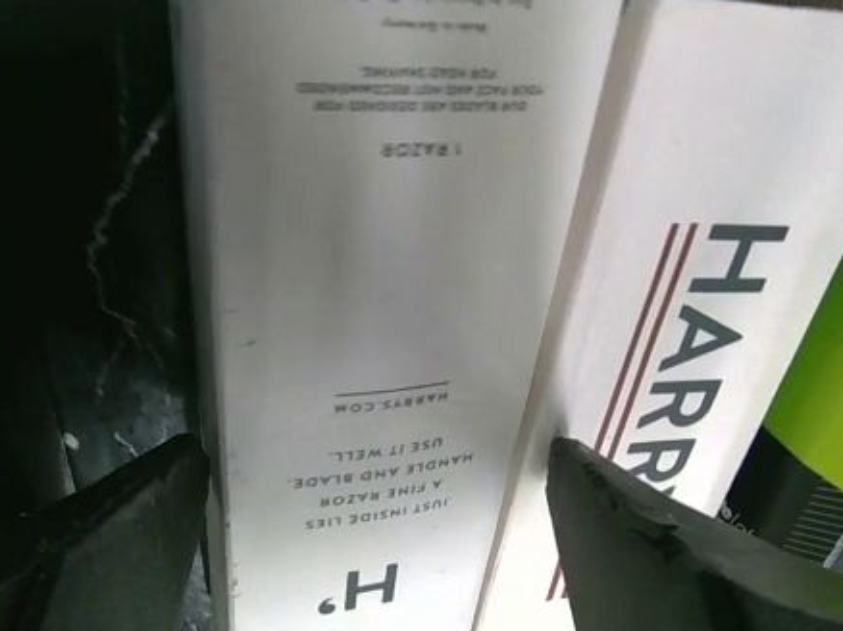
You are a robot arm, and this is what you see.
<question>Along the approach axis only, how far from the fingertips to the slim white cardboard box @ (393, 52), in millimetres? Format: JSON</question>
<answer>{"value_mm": 9}</answer>
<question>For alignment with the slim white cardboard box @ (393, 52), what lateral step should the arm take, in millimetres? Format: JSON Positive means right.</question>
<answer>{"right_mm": 3}</answer>
